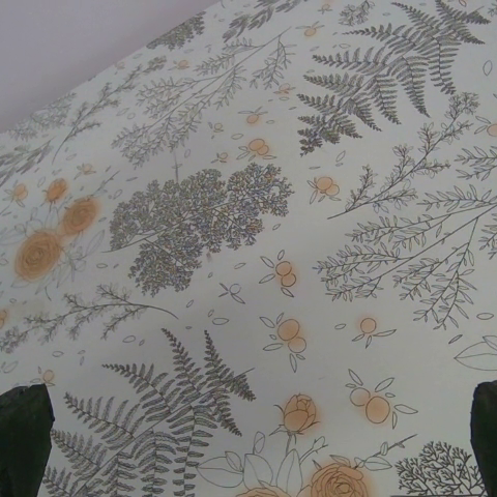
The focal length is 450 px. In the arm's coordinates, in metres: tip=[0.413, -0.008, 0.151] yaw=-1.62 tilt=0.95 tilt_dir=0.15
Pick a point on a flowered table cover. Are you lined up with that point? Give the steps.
Flowered table cover: pixel (320, 223)
Going straight down, the gripper lands at: (341, 450)
Error right in the image ~ 0.000 m
Error up in the image ~ 0.125 m
Image right, in the arm's axes = (cos(yaw), sin(yaw)) = (cos(-1.62), sin(-1.62)) = (-0.049, -0.999)
Image up, in the arm's axes = (-sin(yaw), cos(yaw)) = (0.999, -0.049)
Move = error right * image right + error up * image up = 0.000 * (-0.049, -0.999) + 0.125 * (0.999, -0.049) = (0.125, -0.006) m
New position = tip + move = (0.413, -0.008) + (0.125, -0.006) = (0.538, -0.014) m
Distance to move = sqrt(0.125**2 + (-0.006)**2) = 0.125 m
Lined up (within 0.02 m)? 0.125 >= 0.02, so no
